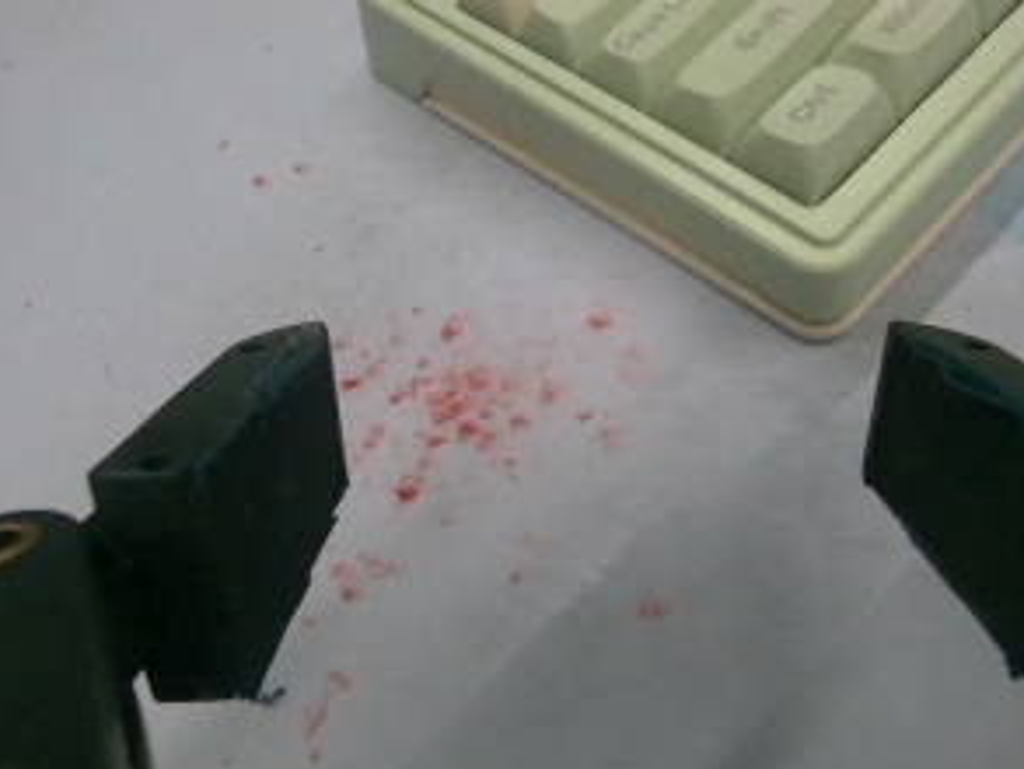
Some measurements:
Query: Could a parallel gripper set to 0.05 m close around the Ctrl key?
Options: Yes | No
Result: Yes
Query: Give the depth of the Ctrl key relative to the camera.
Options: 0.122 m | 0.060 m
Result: 0.122 m
